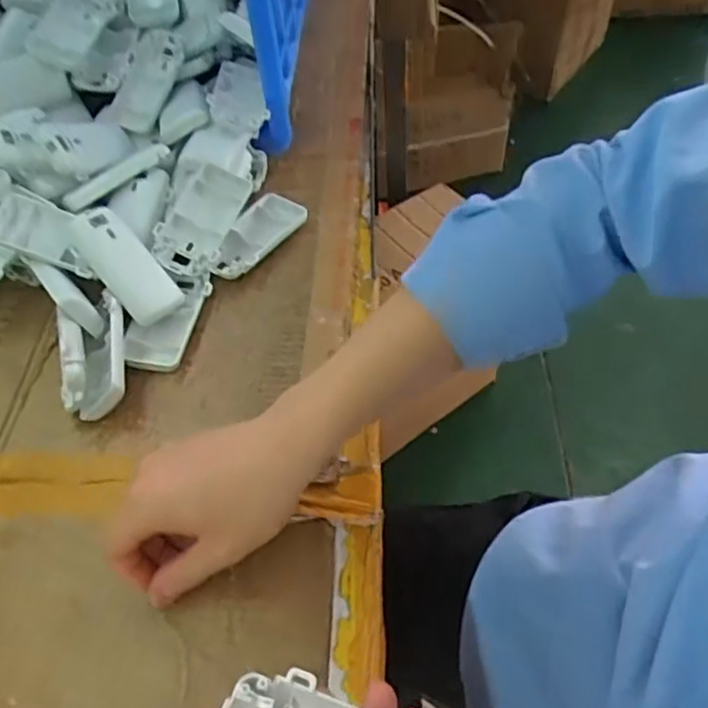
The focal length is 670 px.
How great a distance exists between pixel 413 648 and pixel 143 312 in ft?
1.066

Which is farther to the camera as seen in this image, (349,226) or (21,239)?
(349,226)

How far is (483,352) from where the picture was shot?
0.415 m

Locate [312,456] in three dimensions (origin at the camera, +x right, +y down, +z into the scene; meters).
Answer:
(-0.023, 0.056, 0.364)

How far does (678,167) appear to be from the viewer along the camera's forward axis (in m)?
0.317

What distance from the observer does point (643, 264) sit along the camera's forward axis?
359 mm

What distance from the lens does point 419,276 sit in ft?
1.316

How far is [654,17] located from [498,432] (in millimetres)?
1458

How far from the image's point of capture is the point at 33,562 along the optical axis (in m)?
0.406

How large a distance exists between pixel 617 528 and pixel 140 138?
1.608ft

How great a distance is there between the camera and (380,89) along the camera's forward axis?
101.2cm

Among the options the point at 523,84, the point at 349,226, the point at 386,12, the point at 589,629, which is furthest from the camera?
the point at 523,84

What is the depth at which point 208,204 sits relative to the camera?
1.735 ft

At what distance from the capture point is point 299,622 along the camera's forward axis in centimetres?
38.7

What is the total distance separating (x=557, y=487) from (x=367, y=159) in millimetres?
832

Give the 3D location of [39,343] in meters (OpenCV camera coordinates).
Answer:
(-0.231, -0.008, 0.493)

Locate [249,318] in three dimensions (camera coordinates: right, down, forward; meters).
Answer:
(-0.079, -0.027, 0.505)

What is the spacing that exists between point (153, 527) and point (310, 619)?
11.0 cm

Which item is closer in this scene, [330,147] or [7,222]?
[7,222]

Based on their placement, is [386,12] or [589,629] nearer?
[589,629]

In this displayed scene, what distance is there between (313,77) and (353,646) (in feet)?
1.685

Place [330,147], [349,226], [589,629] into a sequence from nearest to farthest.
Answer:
[589,629] < [349,226] < [330,147]

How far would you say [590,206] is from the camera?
0.361 metres
